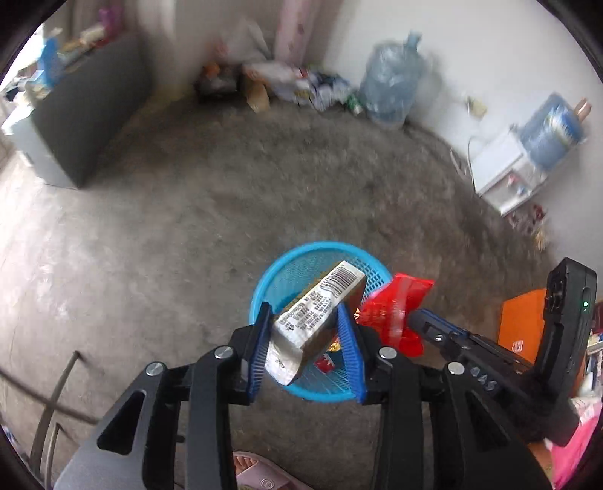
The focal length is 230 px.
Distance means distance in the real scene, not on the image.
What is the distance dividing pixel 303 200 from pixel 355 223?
14.6cm

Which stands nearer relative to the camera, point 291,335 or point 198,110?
point 291,335

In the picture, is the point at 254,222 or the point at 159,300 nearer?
the point at 159,300

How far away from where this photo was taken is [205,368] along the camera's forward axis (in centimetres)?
6.5

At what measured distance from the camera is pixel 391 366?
0.221 ft

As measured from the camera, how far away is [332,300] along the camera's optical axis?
0.422ft

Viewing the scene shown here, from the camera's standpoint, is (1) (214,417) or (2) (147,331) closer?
(1) (214,417)

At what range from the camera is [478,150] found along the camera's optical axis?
3.023 feet

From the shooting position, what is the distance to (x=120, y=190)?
497 millimetres

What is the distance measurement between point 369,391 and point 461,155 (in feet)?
4.355

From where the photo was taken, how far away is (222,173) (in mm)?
567

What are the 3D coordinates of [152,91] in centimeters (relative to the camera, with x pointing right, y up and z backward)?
(-68.0, 74.3, -69.2)

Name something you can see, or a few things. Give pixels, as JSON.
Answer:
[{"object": "orange box", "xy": [522, 325]}, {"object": "wrapped water jug", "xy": [392, 83]}, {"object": "blue mesh basket", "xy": [271, 275]}, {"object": "red wrapper", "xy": [395, 301]}, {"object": "white dispenser", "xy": [501, 169]}]

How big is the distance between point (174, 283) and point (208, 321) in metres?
0.113

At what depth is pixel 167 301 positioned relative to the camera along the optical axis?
1.416 feet

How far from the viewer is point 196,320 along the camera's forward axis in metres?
0.433

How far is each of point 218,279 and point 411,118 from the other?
3.960ft

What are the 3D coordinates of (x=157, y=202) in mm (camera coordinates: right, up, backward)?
(-369, 133, -504)
